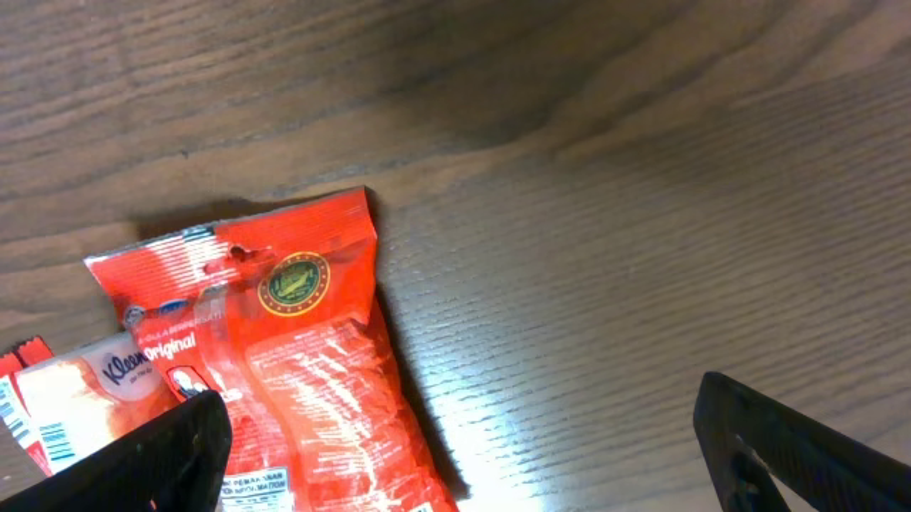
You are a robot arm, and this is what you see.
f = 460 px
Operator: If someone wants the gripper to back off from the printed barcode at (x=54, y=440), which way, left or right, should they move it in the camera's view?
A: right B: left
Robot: A
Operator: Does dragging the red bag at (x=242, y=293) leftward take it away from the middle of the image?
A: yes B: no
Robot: A
